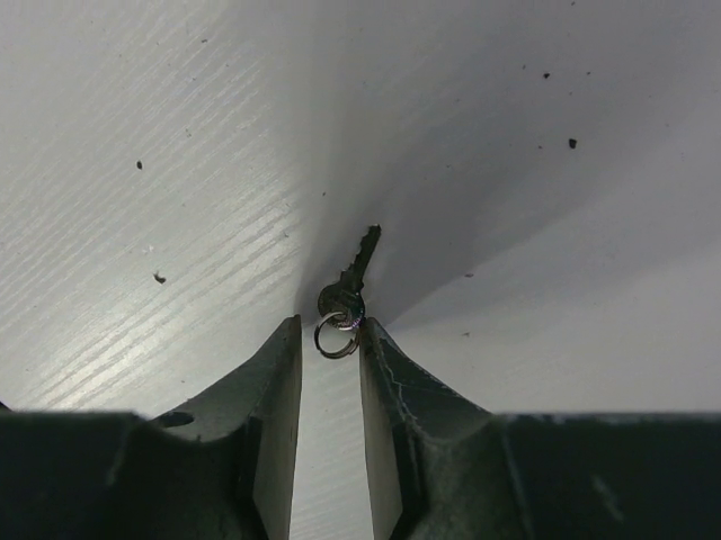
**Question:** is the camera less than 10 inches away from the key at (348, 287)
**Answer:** Yes

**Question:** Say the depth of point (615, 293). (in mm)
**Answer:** 144 millimeters

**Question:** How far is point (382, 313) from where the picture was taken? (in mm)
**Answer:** 150 millimeters

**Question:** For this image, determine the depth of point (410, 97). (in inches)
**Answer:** 5 inches

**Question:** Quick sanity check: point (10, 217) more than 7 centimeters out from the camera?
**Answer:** Yes

